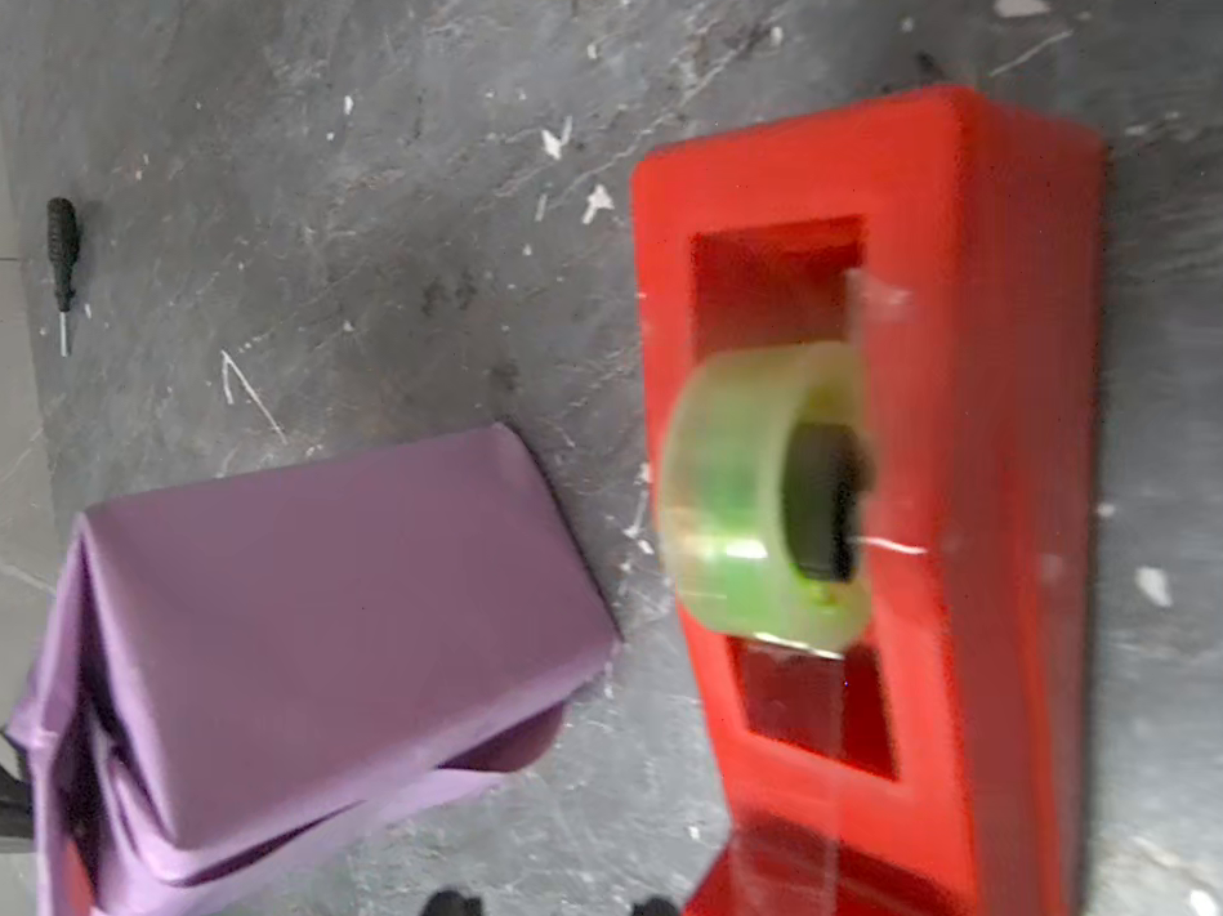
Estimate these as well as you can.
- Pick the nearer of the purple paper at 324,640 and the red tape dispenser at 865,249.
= red tape dispenser
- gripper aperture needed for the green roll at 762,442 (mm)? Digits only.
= 30
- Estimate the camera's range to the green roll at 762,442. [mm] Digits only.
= 128
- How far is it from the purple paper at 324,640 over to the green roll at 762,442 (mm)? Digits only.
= 123
